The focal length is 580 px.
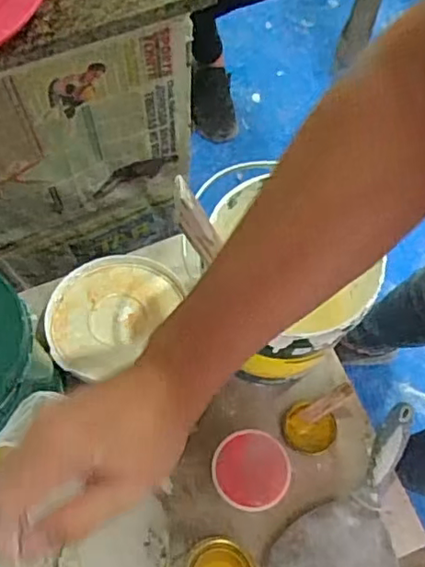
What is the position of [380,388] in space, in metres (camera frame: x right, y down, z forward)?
(0.383, 0.244, 1.368)

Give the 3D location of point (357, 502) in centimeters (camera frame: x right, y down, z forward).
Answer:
(15.8, 24.2, 65.2)

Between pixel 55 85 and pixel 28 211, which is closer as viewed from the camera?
pixel 55 85

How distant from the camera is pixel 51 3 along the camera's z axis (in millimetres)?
536

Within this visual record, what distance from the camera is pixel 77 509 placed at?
12.91 inches

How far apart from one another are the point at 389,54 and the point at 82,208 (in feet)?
1.810

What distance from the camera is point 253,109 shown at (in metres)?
1.658

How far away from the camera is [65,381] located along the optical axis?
65.7 cm

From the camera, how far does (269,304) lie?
36.4cm

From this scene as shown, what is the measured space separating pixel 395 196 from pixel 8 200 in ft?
1.705

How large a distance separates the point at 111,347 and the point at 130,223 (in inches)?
10.75

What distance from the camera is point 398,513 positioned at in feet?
2.175

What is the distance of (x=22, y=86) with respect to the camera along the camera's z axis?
583 millimetres

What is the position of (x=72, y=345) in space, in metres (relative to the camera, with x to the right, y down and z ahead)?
(-0.168, 0.074, 0.682)

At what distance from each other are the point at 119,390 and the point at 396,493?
0.455m

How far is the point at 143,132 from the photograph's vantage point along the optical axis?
72.0 centimetres

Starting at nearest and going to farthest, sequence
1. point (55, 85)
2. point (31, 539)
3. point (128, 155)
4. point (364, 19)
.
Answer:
point (31, 539) → point (55, 85) → point (128, 155) → point (364, 19)

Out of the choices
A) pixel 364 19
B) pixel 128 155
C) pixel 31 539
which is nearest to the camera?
pixel 31 539

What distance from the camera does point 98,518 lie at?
1.092 feet

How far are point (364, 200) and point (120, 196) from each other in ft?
1.737

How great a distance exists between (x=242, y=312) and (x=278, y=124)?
138.7cm

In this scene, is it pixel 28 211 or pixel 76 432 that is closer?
pixel 76 432
